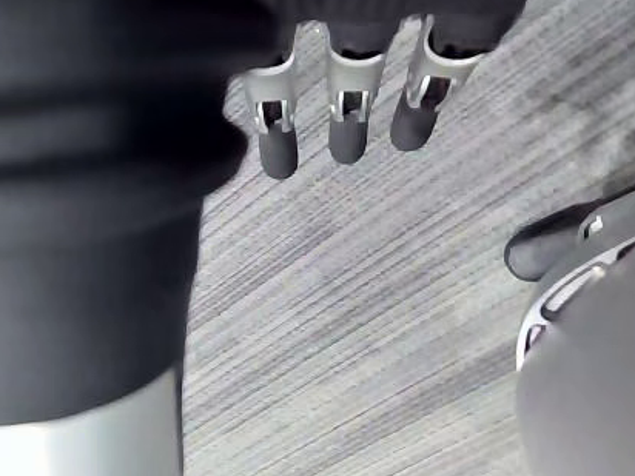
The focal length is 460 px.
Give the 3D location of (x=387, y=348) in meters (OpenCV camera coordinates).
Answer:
(0.090, 0.143, 0.593)

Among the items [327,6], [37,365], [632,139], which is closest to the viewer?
[37,365]

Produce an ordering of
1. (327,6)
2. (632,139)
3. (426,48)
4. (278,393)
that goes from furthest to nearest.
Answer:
(278,393) → (632,139) → (426,48) → (327,6)

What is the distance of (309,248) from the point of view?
0.60m

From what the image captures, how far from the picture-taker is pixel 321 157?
0.60 metres

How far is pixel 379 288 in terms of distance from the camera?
58.8 centimetres

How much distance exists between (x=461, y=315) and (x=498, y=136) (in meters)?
0.22

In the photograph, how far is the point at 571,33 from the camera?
21.30 inches

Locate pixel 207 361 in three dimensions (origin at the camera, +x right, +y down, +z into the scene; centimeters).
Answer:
(-15.6, 17.6, 64.6)

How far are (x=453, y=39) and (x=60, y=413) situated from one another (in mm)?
128

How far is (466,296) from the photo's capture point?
57.1 cm

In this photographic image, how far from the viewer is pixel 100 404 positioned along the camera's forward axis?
0.163ft

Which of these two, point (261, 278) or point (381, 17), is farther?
point (261, 278)

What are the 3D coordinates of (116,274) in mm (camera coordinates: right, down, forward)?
(-21, 4, 48)

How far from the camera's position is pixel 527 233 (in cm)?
55.4

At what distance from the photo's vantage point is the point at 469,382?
0.58m

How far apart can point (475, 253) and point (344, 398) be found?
249mm

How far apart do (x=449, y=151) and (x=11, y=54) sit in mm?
573

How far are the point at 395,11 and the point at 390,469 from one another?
613mm

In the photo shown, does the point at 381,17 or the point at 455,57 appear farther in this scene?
the point at 455,57

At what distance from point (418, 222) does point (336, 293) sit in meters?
0.14

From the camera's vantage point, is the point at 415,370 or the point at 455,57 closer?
the point at 455,57

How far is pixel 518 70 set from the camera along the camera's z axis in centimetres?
55.3
